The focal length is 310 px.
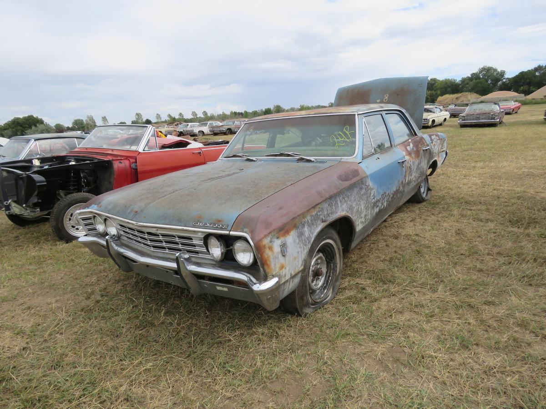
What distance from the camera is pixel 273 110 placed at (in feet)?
154

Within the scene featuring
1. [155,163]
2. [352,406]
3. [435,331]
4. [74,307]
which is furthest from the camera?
[155,163]

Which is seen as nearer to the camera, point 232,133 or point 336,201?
point 336,201

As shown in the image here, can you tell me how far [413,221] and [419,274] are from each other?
4.88 ft

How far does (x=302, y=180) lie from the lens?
253 centimetres

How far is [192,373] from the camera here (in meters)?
2.07

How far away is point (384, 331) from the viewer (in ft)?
7.55

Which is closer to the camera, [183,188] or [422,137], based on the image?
[183,188]

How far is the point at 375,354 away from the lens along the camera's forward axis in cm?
211

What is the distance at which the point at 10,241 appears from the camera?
4.76 metres

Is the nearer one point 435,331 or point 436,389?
point 436,389

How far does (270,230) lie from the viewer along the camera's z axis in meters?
1.91

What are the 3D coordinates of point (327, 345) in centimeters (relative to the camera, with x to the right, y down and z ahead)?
(38, 99, 221)

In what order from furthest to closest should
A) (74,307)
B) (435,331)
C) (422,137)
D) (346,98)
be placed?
(346,98)
(422,137)
(74,307)
(435,331)

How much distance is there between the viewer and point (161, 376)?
2.05 meters

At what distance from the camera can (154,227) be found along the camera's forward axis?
87.5 inches

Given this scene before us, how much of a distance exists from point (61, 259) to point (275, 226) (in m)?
3.42

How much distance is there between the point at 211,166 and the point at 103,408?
2336 millimetres

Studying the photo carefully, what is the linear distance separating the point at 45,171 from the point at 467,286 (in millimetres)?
5287

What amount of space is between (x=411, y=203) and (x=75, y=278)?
15.4 feet

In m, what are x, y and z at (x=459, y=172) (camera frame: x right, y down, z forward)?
(3.97, -0.67, 6.70)

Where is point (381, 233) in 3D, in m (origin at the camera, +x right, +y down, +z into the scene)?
(1.37, 0.37, 3.99)

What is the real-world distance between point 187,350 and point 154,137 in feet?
14.2
